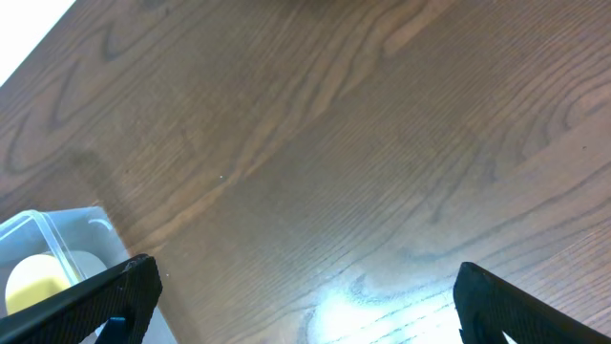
pixel (551,64) distance to camera ... 32 centimeters
camera range gap pixel (383,204) over pixel (146,274) ... 27 centimeters
pixel (237,290) vs pixel (439,259) closest ... pixel (439,259)
